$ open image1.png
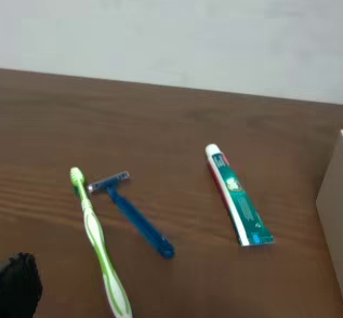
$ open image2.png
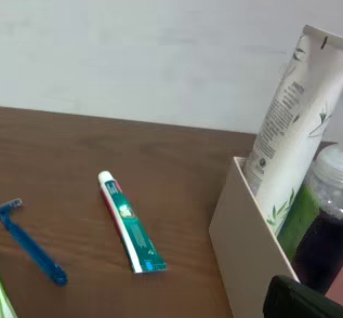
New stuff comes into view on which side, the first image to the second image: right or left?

right

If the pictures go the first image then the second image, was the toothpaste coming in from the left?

no

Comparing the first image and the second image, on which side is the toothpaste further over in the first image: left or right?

right

